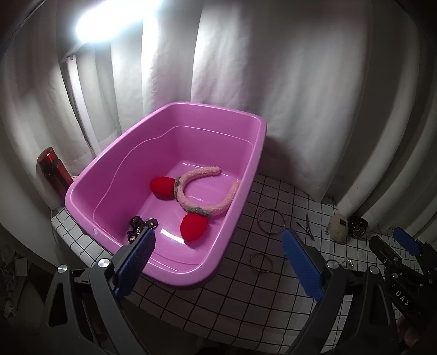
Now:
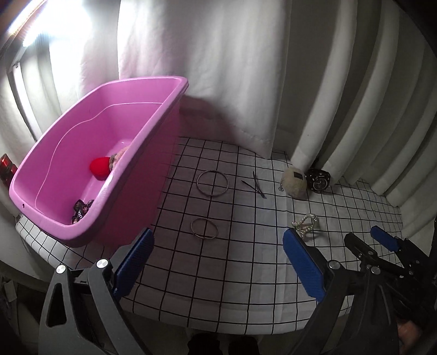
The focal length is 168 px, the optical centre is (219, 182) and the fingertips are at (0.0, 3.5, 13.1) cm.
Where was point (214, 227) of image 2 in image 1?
[270, 262]
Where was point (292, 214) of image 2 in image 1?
[332, 256]
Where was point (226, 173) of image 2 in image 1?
[284, 213]
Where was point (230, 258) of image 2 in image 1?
[279, 290]
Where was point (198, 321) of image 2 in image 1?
[243, 340]
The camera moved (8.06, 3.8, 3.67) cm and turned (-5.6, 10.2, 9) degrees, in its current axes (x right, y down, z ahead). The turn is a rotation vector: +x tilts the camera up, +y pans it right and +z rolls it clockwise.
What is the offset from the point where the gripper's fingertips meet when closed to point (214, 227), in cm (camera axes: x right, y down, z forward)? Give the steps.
Same point in image 1: (270, 262)
Lens distortion: too large to triangulate
Depth by eye ≈ 31.2 cm
Right of the camera ≈ -0.8 cm
Down from the camera ≈ 8.5 cm
From the fingertips = (right, down, depth) − fingertips = (-0.8, 8.5, 31.2) − (0.0, 3.5, 13.1) = (-0.8, 5.0, 18.1) cm
Between the fingers? no
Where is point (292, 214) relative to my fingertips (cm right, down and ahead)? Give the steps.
Same point in image 1: (332, 256)
Lens distortion: too large to triangulate
Depth by eye ≈ 34.2 cm
Right of the camera ≈ 16.2 cm
Down from the camera ≈ 7.0 cm
From the fingertips = (right, down, depth) − fingertips = (16.2, 7.0, 34.2) − (0.0, 3.5, 13.1) = (16.2, 3.5, 21.1) cm
Between the fingers? no
